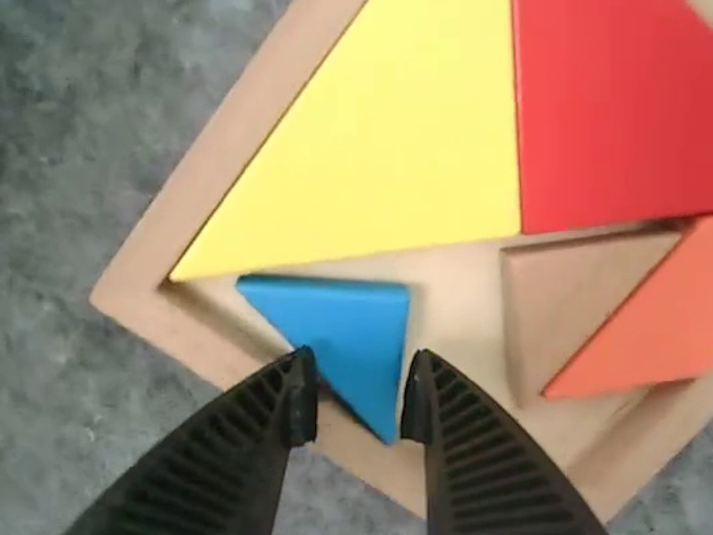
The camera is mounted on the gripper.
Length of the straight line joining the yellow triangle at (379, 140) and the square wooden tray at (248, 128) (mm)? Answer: 24 mm
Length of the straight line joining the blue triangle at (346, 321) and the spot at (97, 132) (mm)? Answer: 61 mm
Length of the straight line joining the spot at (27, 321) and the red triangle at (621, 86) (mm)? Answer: 125 mm
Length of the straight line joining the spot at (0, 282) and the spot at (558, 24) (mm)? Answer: 118 mm
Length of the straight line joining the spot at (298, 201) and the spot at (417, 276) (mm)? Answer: 31 mm
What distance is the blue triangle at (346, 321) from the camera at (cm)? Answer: 12.1 cm
